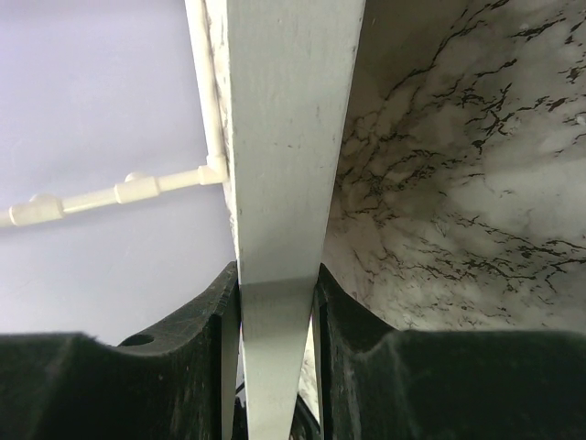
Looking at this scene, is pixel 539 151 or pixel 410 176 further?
pixel 410 176

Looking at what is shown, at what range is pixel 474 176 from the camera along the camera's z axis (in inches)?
5.62

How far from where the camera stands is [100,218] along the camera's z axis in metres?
0.701

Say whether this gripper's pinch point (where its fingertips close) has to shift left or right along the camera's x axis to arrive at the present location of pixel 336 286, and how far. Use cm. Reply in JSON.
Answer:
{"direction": "right", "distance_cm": 1.9}

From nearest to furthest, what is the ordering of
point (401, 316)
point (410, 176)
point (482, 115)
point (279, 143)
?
point (279, 143)
point (482, 115)
point (410, 176)
point (401, 316)

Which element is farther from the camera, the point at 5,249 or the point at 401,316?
the point at 5,249

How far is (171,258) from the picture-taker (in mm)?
757

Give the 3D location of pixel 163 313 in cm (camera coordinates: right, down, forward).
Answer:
(-28.4, 19.4, 76.7)

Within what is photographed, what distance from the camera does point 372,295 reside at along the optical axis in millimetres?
243

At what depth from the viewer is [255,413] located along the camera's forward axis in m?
0.189

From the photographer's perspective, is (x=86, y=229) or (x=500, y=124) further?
(x=86, y=229)

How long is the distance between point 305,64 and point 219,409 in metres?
0.080

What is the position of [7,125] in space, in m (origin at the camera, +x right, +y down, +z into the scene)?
(-0.515, -0.174, 0.633)

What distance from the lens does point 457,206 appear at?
0.509 ft

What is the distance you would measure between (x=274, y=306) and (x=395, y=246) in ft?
0.336

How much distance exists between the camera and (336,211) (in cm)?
26.8

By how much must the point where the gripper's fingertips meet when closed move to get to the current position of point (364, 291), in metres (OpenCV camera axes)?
(0.054, 0.028, 0.102)

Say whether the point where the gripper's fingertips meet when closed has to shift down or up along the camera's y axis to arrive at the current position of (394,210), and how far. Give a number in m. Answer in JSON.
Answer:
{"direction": "up", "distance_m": 0.026}

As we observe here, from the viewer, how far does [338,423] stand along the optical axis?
0.069m

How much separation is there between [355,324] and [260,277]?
0.141ft

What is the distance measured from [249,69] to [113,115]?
2.375 ft

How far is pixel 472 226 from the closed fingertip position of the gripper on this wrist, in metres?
0.082

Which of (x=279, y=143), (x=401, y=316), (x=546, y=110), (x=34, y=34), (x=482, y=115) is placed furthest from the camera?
(x=34, y=34)

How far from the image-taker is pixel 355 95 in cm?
21.0

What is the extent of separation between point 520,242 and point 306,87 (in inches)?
3.99

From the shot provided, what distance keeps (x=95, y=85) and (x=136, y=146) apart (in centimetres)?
13.0

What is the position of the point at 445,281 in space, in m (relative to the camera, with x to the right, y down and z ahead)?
(0.072, 0.028, 0.172)
